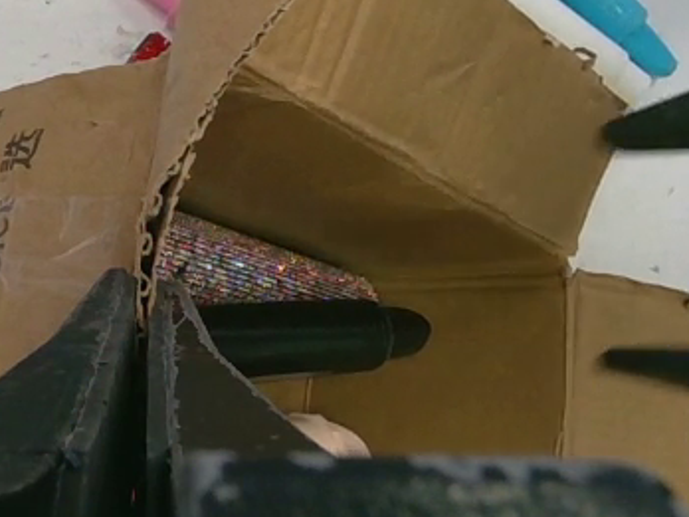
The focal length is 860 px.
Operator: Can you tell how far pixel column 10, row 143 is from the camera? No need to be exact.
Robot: approx. 0.17 m
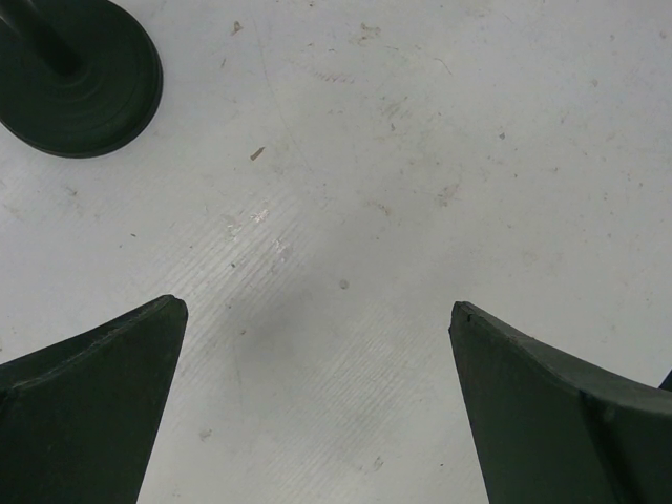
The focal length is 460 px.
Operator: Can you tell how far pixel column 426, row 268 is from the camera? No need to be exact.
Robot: approx. 0.33 m
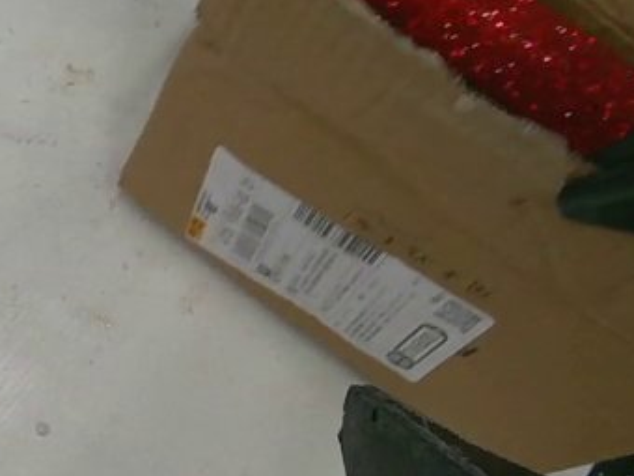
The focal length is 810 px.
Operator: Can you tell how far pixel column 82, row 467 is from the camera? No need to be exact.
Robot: approx. 0.37 m
